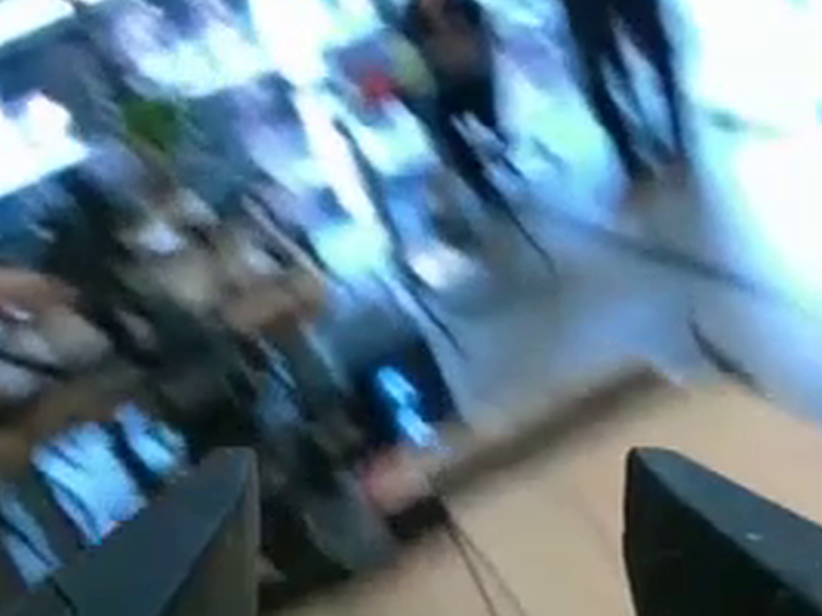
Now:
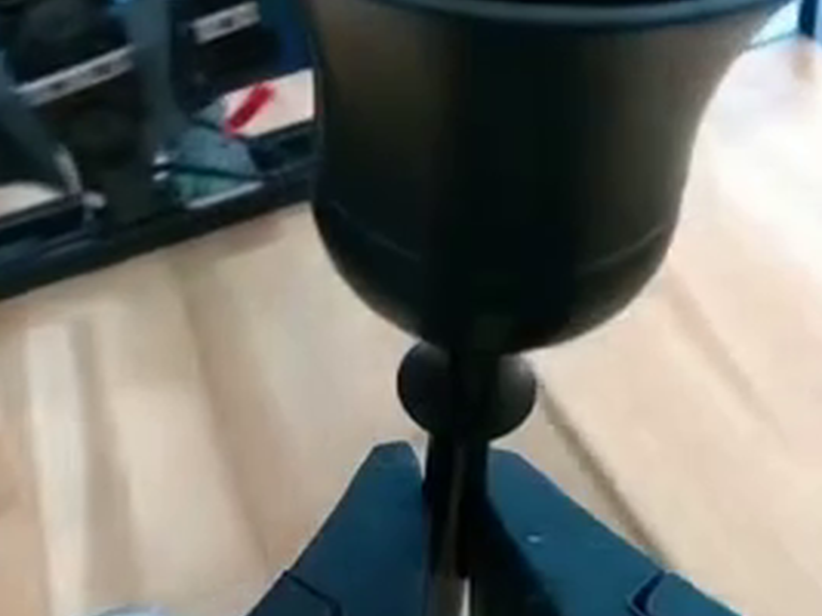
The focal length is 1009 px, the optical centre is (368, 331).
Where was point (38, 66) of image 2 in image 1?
hidden
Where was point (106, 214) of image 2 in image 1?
[287, 584]
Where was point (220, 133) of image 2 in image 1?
[362, 505]
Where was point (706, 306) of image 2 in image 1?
hidden
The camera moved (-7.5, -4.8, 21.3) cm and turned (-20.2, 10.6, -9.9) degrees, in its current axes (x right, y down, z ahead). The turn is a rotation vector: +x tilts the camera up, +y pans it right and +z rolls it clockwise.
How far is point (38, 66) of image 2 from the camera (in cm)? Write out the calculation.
Same point in image 1: hidden, so can't triangulate
Estimated depth ≈ 42.4 cm
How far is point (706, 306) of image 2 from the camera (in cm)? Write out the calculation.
Same point in image 1: hidden, so can't triangulate
Estimated depth ≈ 32.0 cm
